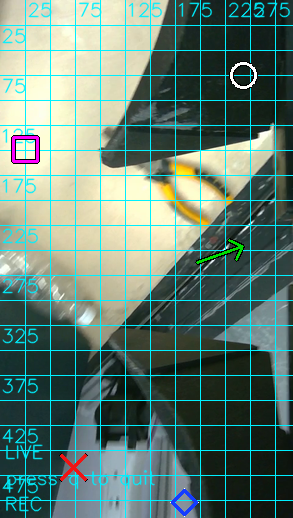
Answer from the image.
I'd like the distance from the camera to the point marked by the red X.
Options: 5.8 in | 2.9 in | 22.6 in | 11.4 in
22.6 in
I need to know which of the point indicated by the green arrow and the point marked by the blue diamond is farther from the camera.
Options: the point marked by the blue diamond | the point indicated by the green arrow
the point marked by the blue diamond
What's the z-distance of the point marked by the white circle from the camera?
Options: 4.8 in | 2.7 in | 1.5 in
2.7 in
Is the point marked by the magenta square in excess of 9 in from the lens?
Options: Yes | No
Yes
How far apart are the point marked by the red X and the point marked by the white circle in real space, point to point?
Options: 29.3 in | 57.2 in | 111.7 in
29.3 in
